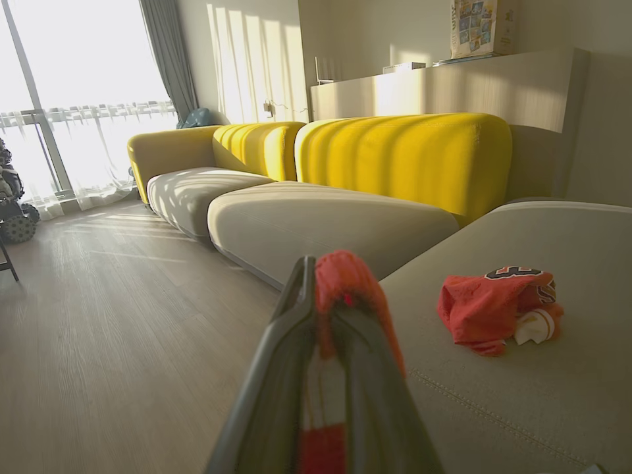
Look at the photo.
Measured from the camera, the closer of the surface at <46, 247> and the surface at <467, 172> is the surface at <467, 172>.
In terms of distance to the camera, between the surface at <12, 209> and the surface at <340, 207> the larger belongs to the surface at <12, 209>.
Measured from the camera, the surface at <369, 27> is 7 ft away.
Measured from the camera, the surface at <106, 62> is 10 ft away.
